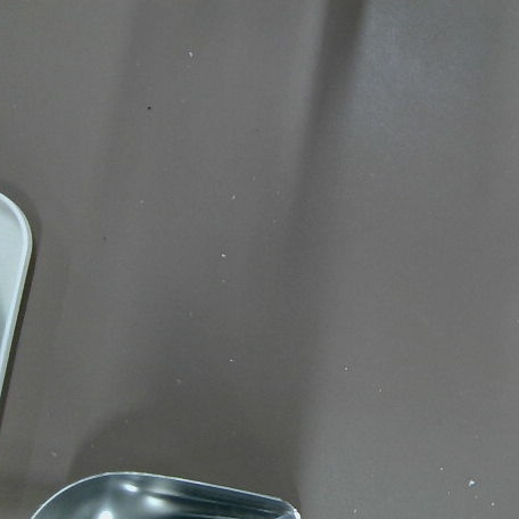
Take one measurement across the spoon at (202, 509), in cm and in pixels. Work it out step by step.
Actual span ≈ 13.6 cm
Edges: (38, 509), (295, 509)
Span in pixels = 295 - 38 = 257 px
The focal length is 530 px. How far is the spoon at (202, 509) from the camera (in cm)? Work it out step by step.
Distance = focal length * actual span / span in pixels = 530 * 13.6 / 257 = 28.0 cm
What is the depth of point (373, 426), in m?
0.318
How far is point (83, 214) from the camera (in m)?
0.329
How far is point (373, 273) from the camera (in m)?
0.324
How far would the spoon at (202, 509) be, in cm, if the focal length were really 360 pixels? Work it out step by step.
Distance = focal length * actual span / span in pixels = 360 * 13.6 / 257 = 19.1 cm
